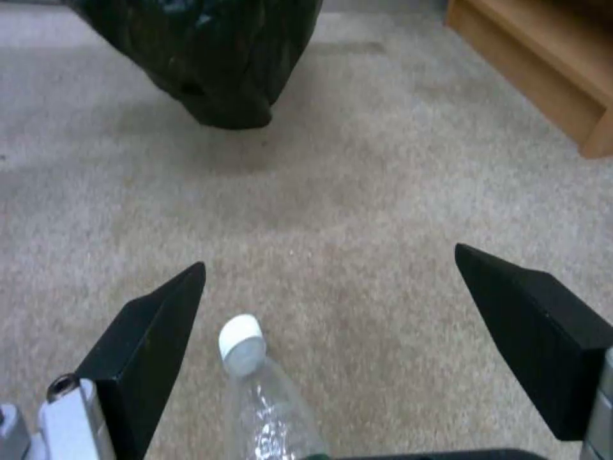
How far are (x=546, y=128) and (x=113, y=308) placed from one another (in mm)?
623

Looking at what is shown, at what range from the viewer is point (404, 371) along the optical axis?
0.260 meters

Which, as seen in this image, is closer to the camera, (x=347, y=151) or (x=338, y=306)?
(x=338, y=306)

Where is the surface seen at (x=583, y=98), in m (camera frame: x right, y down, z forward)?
(0.416, -0.143, 0.467)

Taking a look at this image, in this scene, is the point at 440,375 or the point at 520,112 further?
the point at 520,112

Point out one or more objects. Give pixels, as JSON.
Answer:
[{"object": "clear plastic bottle", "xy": [269, 396]}]

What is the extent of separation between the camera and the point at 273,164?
38.8 cm

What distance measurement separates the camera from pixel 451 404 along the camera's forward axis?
0.248 m

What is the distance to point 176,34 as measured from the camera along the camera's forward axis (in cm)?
22.3

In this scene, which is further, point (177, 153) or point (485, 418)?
point (177, 153)

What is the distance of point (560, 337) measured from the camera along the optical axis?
0.078 m

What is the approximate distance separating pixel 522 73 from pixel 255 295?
0.567 metres

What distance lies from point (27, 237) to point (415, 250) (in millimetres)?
383

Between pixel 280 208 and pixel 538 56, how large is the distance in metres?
0.498

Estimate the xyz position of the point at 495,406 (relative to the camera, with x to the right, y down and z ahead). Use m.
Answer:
(0.152, 0.109, 0.250)

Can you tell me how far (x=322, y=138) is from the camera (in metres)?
0.427

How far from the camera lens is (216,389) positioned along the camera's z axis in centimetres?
23.8

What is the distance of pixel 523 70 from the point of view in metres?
0.553
